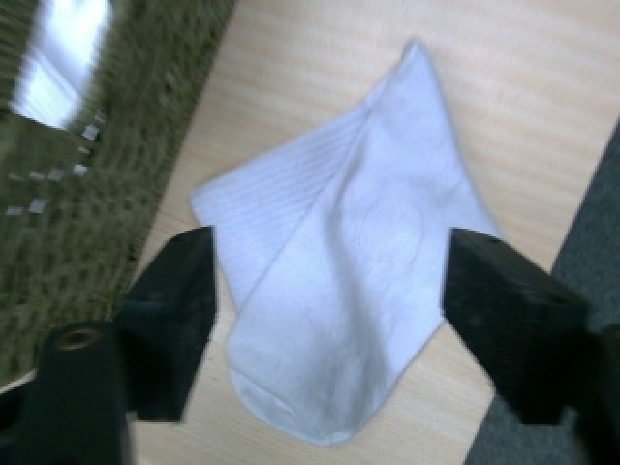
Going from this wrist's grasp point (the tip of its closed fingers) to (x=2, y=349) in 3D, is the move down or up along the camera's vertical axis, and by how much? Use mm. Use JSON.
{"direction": "down", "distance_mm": 31}

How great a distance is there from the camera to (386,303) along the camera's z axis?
193mm

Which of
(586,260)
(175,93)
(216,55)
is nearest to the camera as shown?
(175,93)

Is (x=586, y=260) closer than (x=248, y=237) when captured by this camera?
No

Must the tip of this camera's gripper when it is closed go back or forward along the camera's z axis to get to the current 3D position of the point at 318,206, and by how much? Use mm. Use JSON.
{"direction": "forward", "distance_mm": 79}

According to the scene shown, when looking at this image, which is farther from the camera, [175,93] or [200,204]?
[200,204]

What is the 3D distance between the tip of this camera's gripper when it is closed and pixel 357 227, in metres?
0.08

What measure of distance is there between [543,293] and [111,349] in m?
0.07

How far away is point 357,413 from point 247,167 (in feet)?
0.41

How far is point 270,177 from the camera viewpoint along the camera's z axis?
0.19m

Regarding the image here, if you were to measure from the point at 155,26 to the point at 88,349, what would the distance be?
12.0 centimetres

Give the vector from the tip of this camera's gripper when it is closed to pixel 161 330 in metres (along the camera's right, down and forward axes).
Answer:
(-0.029, 0.010, -0.044)

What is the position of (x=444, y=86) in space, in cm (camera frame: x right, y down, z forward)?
(5.8, -6.4, 18.5)

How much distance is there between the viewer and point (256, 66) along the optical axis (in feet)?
0.62

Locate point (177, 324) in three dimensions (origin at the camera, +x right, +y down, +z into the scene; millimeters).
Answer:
(-23, 16, 71)

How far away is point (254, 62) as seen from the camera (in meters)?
0.19

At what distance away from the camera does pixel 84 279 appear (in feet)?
0.53

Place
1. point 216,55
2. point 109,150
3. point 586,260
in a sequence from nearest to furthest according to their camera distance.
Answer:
point 109,150, point 216,55, point 586,260

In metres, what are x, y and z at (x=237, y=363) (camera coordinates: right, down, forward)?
(-0.035, 0.063, 0.201)

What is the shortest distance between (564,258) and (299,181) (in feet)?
2.58

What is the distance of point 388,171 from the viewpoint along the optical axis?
0.615 feet

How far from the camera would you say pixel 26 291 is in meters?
0.13

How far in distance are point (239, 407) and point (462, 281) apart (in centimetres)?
14.8

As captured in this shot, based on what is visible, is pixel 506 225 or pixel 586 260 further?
pixel 586 260

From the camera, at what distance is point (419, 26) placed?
18.4cm

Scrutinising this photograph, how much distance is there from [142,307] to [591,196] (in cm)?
90.8

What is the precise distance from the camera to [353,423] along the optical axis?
0.652 ft
